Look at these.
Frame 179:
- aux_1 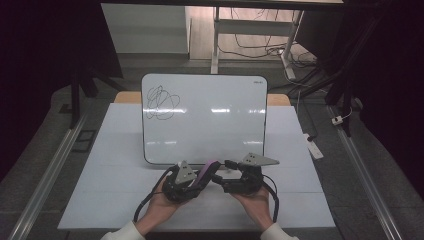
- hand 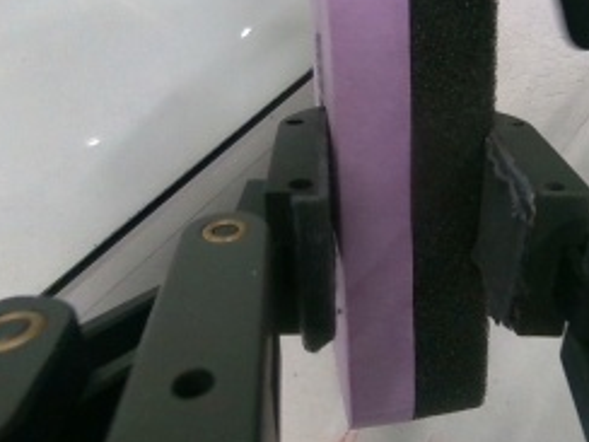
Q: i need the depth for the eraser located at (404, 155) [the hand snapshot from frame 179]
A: 9.5 centimetres
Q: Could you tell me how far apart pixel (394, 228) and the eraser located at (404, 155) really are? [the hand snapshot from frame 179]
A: 1.4 centimetres
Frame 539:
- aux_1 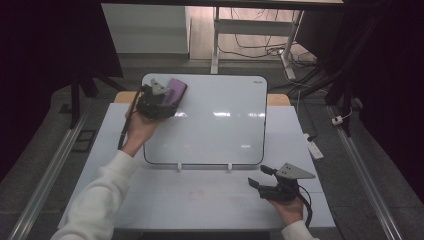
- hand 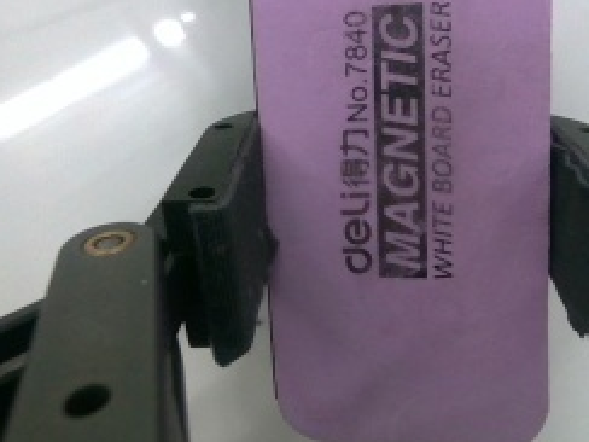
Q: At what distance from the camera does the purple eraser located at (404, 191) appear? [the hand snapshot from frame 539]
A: 9.6 centimetres
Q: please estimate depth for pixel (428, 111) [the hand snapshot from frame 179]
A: 9.2 centimetres
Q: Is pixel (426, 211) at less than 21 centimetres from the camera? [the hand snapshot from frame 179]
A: Yes
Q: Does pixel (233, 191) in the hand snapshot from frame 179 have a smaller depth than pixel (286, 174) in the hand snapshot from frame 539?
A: No
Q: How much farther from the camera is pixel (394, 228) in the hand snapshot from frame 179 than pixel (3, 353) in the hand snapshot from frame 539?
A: 2.1 centimetres
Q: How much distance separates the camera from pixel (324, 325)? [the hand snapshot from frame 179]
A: 8.6 centimetres
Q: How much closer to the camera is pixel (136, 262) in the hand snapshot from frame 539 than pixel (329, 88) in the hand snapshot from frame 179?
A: 2.1 centimetres
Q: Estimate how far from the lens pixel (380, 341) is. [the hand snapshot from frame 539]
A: 10.4 centimetres
